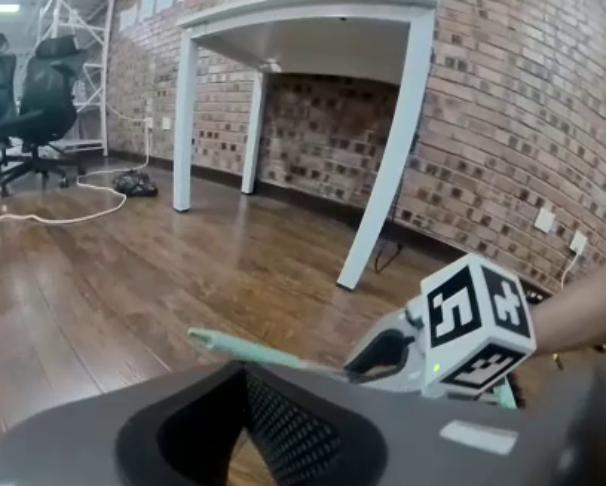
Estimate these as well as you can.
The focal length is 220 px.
### distance from camera to the spot at pixel <216, 89> in centimetres? Use a full sentence.
From the viewpoint of this photo, the spot at pixel <216, 89> is 119.7 cm away.

### Give me the depth of the spot at pixel <323, 330>. In centimetres, please. Use a full sentence.
From the lens, the spot at pixel <323, 330> is about 47.6 cm away.

### What's the camera depth reading for the spot at pixel <370, 159> in centimetres? Use a full sentence.
The spot at pixel <370, 159> lies at roughly 107.1 cm from the camera.

### Pick the farther one: the spot at pixel <217, 133> or the spot at pixel <98, 336>. Use a full sentence.
Of the spot at pixel <217, 133> and the spot at pixel <98, 336>, the one sitting further away is the spot at pixel <217, 133>.

### Is the spot at pixel <333, 332> or is the spot at pixel <376, 245> the farther one from the camera? Use a full sentence.
Between the spot at pixel <333, 332> and the spot at pixel <376, 245>, the object deeper in the scene is the spot at pixel <376, 245>.

